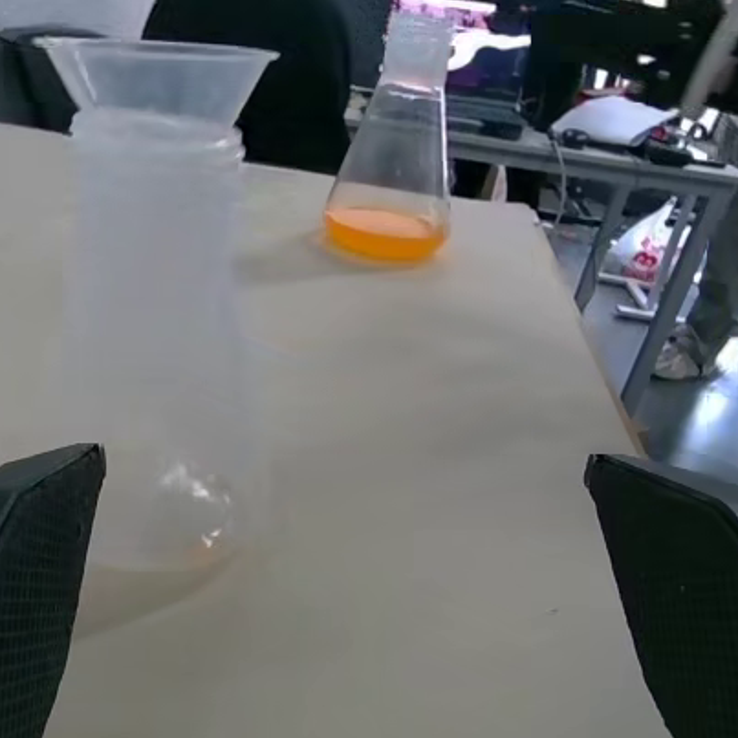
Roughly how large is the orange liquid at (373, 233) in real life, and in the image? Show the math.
Real size ≈ 8.1 cm
Edges: (327, 227), (443, 243)
Apparent size = √((443 − 327)² + (243 − 227)²) = 117 px
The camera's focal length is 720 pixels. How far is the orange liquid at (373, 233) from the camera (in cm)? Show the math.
Distance = focal length × real size ÷ apparent size = 720 × 8.1 ÷ 117 = 49.8 cm
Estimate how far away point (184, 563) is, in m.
0.222
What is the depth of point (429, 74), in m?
0.442
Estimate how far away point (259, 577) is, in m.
0.223
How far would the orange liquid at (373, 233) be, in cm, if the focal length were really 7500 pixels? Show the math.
Distance = focal length × real size ÷ apparent size = 7500 × 8.1 ÷ 117 = 519.2 cm
